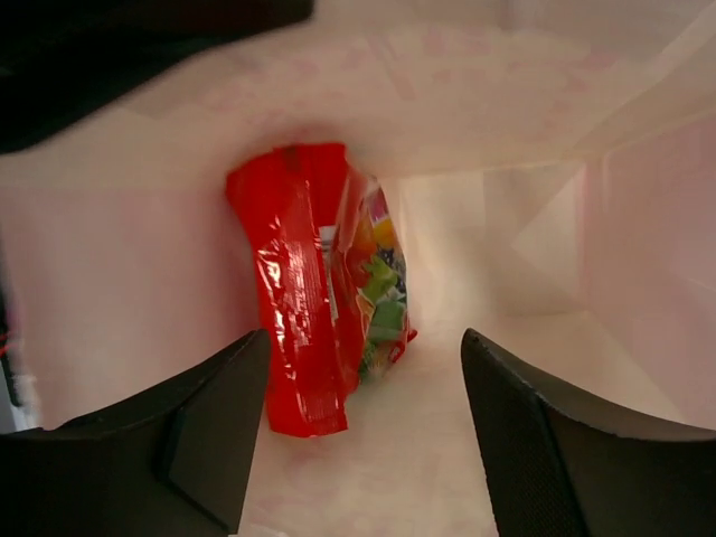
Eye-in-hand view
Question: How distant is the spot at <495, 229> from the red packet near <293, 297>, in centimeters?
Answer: 21.0

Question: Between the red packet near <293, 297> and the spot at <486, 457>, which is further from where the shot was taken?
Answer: red packet near <293, 297>

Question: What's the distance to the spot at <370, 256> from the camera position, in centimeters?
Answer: 24.7

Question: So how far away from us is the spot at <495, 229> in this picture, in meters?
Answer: 0.349

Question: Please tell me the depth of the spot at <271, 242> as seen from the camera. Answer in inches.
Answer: 7.6

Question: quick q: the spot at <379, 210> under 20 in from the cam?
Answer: yep

